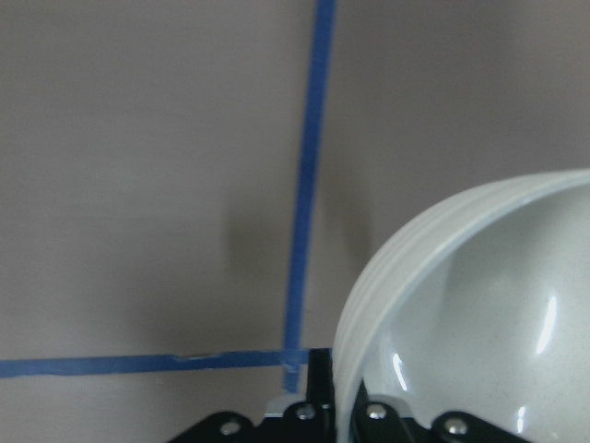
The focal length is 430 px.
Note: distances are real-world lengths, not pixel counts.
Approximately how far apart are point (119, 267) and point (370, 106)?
0.154 meters

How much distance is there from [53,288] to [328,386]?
15.7 centimetres

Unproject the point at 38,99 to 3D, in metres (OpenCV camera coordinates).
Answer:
(-0.119, -0.057, 0.196)

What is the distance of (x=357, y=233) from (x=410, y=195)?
37 millimetres

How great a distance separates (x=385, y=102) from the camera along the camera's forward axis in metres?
0.226

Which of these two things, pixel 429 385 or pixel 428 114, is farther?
pixel 428 114

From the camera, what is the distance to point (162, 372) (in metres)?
0.233

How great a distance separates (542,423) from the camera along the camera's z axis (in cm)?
19.1

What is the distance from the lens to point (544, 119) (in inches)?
9.63

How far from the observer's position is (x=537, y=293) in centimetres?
19.7

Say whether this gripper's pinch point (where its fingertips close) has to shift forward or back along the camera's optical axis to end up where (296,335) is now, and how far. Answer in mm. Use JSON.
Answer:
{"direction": "forward", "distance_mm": 83}

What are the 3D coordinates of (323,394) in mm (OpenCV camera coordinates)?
(8, 51, 126)

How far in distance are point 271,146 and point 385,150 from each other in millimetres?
62

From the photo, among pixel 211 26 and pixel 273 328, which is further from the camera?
pixel 273 328

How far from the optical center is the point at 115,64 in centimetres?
19.9

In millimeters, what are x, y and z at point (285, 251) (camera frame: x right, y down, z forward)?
(-7, 15, 232)

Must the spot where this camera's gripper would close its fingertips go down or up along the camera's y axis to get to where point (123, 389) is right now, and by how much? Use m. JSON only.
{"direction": "down", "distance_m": 0.033}

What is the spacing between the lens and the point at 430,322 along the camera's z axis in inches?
8.04

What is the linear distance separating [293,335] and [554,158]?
18.4 cm

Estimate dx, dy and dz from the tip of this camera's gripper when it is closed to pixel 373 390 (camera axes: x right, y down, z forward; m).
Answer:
(0.022, 0.018, 0.031)

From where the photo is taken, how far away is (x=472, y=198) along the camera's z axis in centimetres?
14.8

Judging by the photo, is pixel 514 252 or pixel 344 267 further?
pixel 344 267

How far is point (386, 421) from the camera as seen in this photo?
10.9 cm

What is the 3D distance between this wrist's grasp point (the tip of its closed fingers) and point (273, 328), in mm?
84

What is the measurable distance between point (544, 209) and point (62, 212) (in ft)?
0.711
